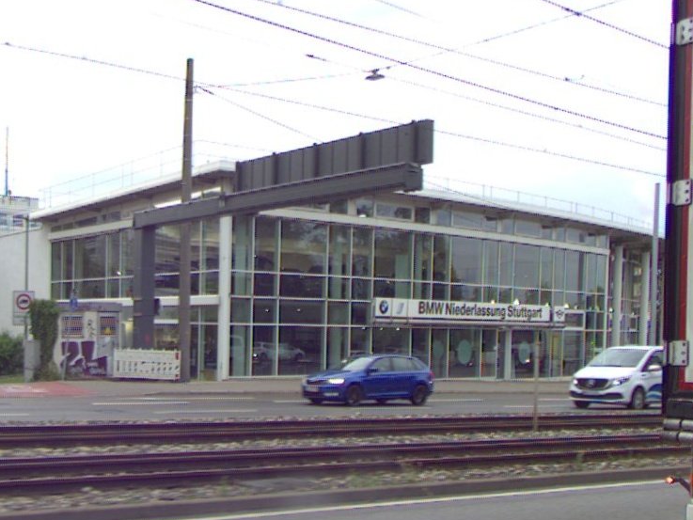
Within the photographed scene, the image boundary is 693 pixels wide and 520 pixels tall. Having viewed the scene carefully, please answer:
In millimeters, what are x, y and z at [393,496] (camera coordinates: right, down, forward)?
(478, 2398, 9917)

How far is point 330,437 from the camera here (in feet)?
44.0

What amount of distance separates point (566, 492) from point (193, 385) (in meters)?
19.4

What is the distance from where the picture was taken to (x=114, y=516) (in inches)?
302

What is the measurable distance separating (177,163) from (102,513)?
96.5 feet

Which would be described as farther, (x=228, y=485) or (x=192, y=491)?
(x=228, y=485)

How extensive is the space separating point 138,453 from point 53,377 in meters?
18.3

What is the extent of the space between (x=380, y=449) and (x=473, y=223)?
3346cm

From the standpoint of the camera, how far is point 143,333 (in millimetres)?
31948

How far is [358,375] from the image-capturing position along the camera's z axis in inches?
1038

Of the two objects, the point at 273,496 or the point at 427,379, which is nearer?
the point at 273,496

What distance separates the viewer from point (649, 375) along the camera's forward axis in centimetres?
613

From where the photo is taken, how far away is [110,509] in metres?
8.01

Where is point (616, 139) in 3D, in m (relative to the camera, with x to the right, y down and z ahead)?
(1.64, -0.70, 6.48)

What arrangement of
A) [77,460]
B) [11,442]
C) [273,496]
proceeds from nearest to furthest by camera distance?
[273,496] < [77,460] < [11,442]

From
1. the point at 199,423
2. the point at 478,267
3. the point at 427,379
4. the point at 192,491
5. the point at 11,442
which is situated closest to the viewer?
the point at 192,491

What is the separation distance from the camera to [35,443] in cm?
1174

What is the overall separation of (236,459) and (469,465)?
2846 mm

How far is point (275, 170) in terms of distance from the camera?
90.5 feet

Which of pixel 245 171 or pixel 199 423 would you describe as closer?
pixel 199 423

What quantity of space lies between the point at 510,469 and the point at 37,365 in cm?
2236

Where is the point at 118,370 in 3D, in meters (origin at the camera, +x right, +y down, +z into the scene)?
(-7.73, 3.62, 30.88)

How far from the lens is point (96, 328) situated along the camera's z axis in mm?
31586
